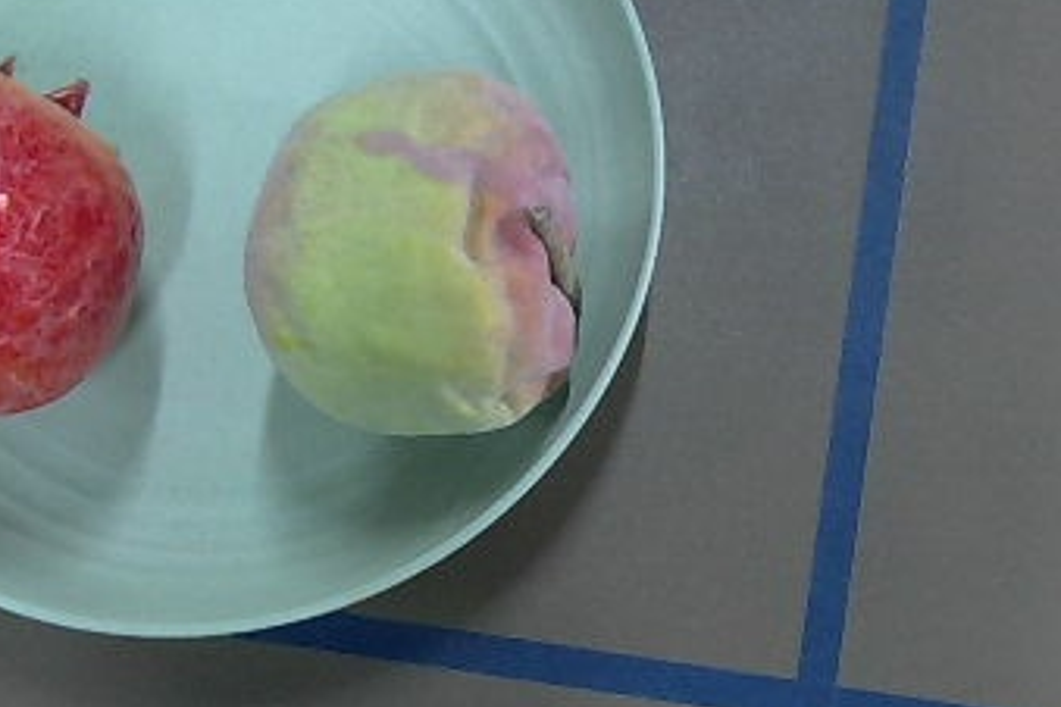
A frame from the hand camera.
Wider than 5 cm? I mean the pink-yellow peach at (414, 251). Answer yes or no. Yes.
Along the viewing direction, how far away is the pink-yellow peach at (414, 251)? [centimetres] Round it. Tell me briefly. Around 30 cm.
